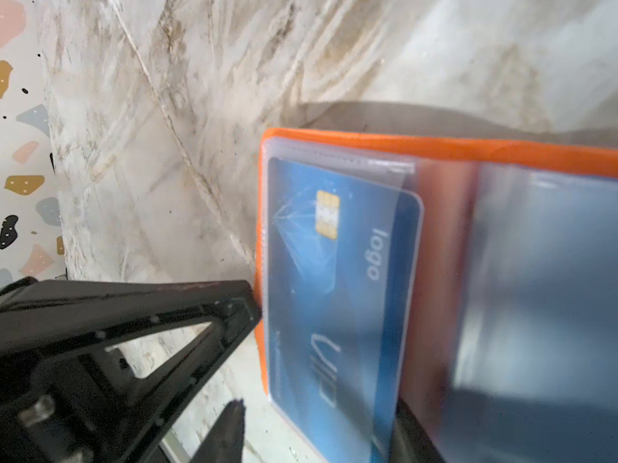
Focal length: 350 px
aim check on the blue VIP credit card seen at (337,298), tolerance 1 cm
Return a boolean.
false
Horizontal and vertical move so the jaws point at the holder seen at (581,157) in cm? No need to be exact.
right by 5, up by 7
